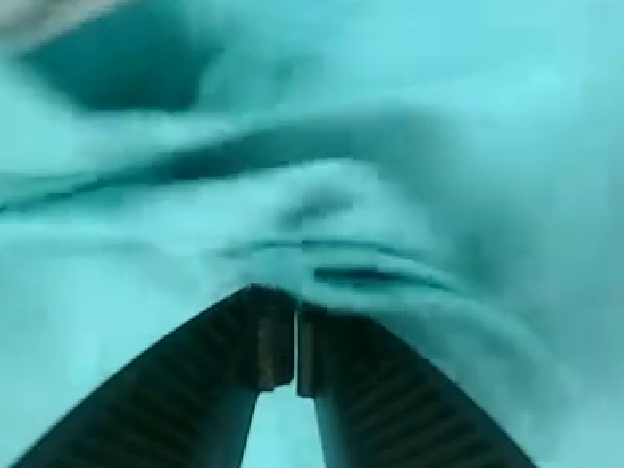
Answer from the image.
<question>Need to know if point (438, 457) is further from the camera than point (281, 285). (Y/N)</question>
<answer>N</answer>
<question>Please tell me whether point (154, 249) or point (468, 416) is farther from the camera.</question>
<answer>point (154, 249)</answer>
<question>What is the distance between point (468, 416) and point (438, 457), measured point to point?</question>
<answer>about 0.9 centimetres</answer>
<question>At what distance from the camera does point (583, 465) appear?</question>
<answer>about 14.7 centimetres</answer>
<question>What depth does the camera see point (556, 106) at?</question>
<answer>about 10.2 centimetres</answer>
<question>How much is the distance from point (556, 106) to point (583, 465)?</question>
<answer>about 8.2 centimetres</answer>
